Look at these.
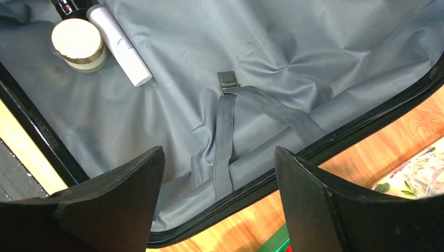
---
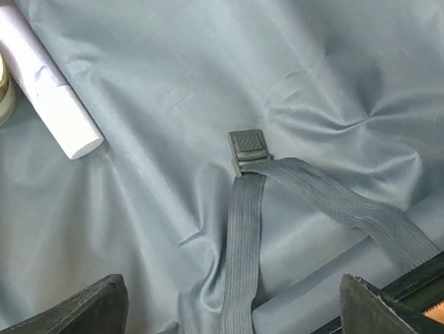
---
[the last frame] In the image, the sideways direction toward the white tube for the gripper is left.
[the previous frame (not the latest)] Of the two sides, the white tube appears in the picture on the left.
